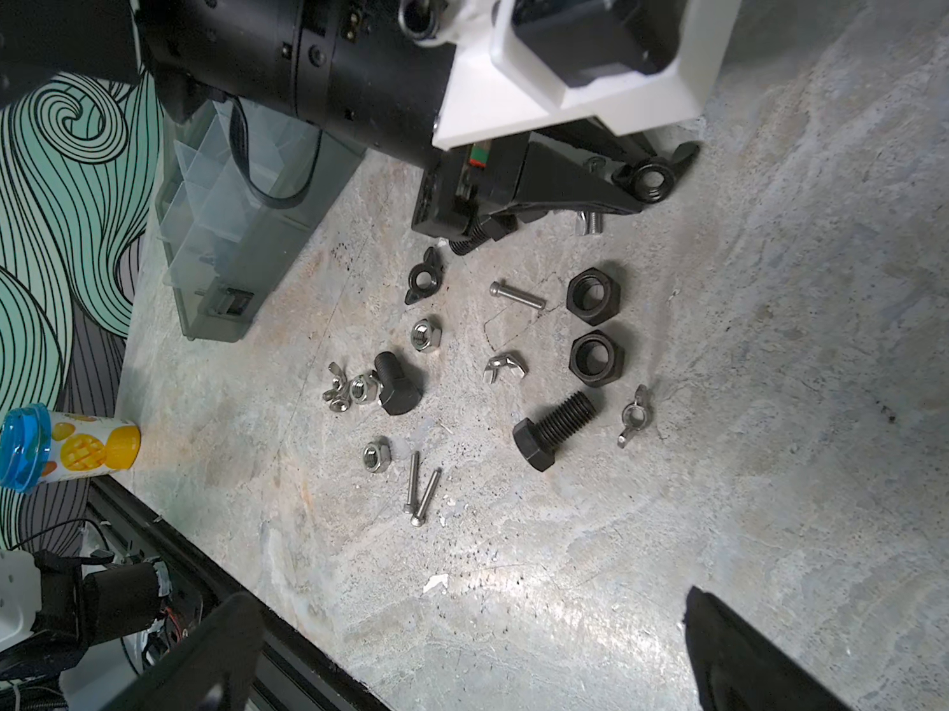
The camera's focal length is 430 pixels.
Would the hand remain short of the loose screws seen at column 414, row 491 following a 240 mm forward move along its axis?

nope

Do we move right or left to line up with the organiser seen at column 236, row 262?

left

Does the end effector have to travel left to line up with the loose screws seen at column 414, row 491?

yep

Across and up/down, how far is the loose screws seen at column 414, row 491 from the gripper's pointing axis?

left 0.031 m / down 0.099 m

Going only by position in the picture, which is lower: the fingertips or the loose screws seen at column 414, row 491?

the fingertips

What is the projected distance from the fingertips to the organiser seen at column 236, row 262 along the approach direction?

0.309 m

